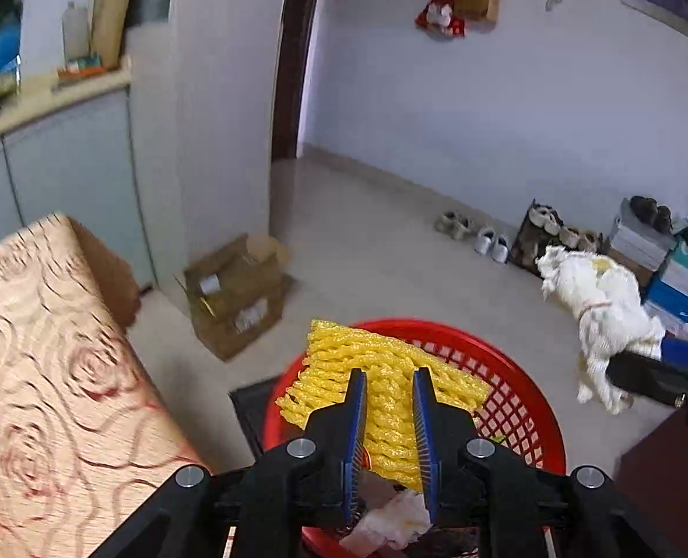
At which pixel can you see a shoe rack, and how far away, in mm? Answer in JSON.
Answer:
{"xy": [561, 233], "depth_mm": 1385}

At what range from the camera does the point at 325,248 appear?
1.511 m

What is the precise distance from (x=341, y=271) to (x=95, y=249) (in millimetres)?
1046

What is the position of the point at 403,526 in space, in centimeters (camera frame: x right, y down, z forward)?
(3.5, 16.3, 19.3)

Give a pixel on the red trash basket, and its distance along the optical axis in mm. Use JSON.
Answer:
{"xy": [526, 413], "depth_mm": 241}

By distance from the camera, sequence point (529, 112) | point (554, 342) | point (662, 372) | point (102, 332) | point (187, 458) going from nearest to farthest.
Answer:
point (662, 372), point (187, 458), point (102, 332), point (554, 342), point (529, 112)

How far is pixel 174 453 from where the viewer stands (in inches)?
6.75

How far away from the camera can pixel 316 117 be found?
2.177m

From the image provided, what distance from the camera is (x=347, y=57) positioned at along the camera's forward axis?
6.018 ft

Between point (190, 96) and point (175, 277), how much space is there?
53.0 cm

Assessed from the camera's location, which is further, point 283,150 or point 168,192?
point 283,150

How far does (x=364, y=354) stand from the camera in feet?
0.421

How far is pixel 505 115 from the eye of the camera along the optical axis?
1491mm

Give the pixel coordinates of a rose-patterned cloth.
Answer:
[19, 384]

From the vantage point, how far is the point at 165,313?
3.701 ft

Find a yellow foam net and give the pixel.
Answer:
(381, 367)

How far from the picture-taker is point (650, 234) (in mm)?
1127

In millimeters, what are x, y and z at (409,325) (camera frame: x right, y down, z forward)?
(51, 36, 279)

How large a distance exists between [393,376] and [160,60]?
0.857 m

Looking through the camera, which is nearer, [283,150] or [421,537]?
[421,537]

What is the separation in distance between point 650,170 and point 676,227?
292 mm
